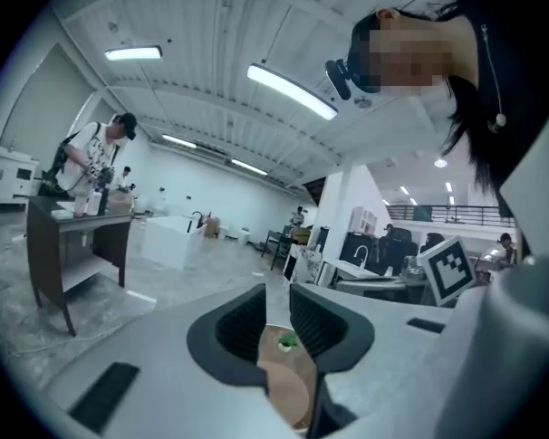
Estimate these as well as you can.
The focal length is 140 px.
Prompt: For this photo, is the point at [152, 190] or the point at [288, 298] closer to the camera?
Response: point at [288, 298]

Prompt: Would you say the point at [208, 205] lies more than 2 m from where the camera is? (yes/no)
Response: Yes

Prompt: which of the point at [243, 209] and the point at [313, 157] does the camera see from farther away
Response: point at [243, 209]

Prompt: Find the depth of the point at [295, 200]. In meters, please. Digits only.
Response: 5.23

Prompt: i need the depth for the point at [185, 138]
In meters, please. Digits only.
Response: 3.16

